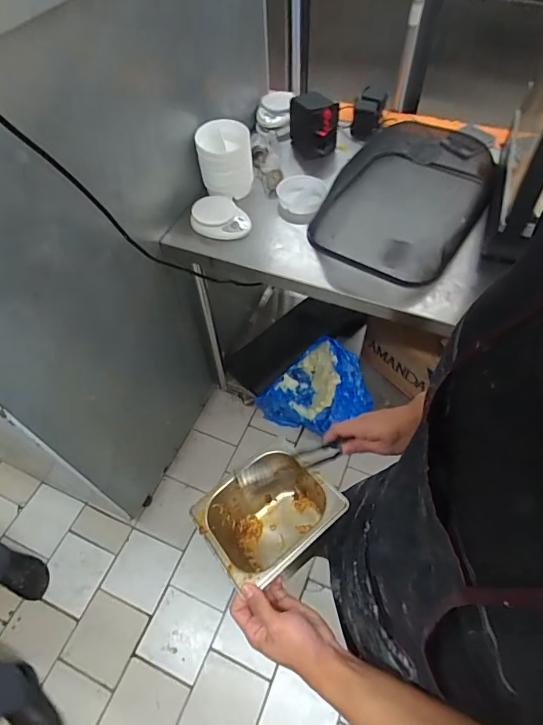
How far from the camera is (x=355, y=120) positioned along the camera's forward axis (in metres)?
1.160

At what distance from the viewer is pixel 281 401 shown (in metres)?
1.480

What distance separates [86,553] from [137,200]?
1109 millimetres

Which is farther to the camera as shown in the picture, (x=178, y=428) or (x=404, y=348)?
(x=178, y=428)

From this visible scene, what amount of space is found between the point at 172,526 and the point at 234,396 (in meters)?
0.503

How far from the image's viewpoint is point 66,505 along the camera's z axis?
5.044ft

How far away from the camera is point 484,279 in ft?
2.943

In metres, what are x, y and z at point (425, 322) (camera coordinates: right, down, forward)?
(0.319, -0.083, 0.879)

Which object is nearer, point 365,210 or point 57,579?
point 365,210

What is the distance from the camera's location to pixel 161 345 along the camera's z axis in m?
1.247

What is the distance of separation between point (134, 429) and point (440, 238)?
1010mm

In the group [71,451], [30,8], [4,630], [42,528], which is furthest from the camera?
[42,528]

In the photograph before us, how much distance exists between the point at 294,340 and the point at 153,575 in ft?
2.996

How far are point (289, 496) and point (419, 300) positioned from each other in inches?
19.45

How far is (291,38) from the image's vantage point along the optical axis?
1291 mm

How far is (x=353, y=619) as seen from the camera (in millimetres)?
558

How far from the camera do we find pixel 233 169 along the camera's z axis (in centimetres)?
99.8

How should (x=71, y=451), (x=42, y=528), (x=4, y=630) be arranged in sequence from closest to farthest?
(x=71, y=451), (x=4, y=630), (x=42, y=528)

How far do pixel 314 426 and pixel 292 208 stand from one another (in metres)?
0.730

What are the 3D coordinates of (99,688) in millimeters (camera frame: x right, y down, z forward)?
(-482, 910, 1191)

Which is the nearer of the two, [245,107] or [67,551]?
[245,107]

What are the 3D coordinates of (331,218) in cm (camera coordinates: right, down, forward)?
(14.2, -34.0, 100.6)

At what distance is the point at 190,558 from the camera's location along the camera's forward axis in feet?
4.407
